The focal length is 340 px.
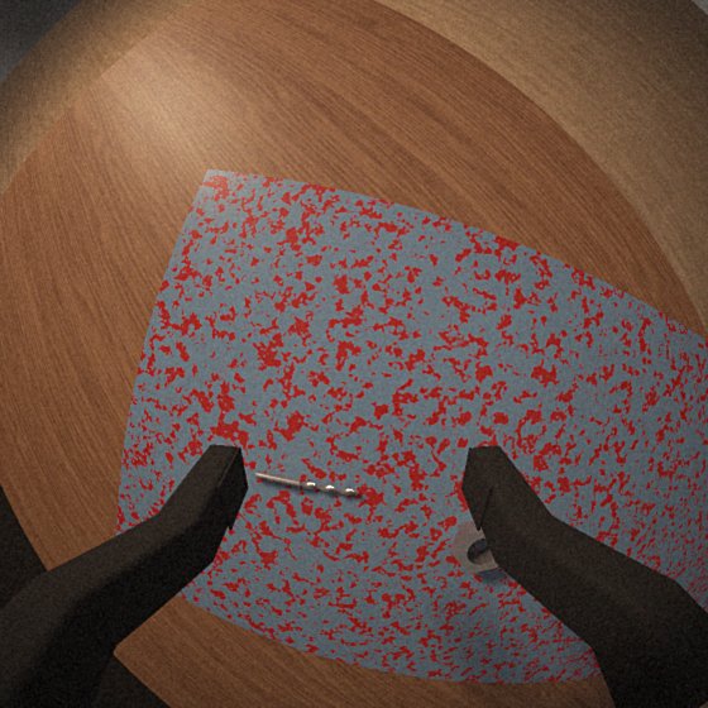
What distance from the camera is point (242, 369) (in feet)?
0.569

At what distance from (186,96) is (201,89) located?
0.013m

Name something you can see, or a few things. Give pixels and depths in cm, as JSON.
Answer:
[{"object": "nut", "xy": [474, 558], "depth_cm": 15.2}]

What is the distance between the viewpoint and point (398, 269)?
0.550 ft

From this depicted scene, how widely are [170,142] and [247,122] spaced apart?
0.061 metres

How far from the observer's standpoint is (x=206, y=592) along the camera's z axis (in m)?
0.172

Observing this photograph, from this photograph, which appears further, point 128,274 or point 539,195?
point 128,274

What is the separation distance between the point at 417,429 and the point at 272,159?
17.4 centimetres

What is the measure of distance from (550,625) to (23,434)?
1.437ft

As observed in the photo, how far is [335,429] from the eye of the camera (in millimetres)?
168

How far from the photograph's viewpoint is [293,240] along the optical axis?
17.3cm

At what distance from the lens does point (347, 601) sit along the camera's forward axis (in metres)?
0.164

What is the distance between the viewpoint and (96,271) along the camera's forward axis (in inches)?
7.42

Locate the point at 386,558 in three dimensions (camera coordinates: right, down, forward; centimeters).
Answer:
(1.8, 11.1, 16.3)

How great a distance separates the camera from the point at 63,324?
191 mm

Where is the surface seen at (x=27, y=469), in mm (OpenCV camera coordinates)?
(-293, 104, 193)

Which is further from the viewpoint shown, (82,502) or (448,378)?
(82,502)
